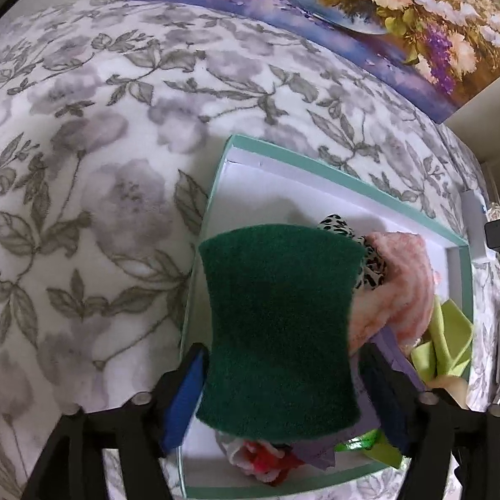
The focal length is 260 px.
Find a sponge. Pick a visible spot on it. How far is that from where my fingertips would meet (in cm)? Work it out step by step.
Where the fingertips would meet: pixel (282, 347), depth ~ 13.1 cm
Sponge: pixel (279, 284), depth ~ 10.4 cm
Ahead = object depth - fingertip depth = 10.4 - 13.1 = -2.7 cm
Right of the fingertips ~ -0.1 cm
Down from the fingertips ~ -3.3 cm
Straight-line distance = sqrt(ahead**2 + right**2 + down**2) = sqrt((-2.7)**2 + (-0.1)**2 + (-3.3)**2) = 4.3 cm
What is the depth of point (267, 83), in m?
0.207
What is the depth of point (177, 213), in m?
0.159
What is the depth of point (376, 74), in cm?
30.2
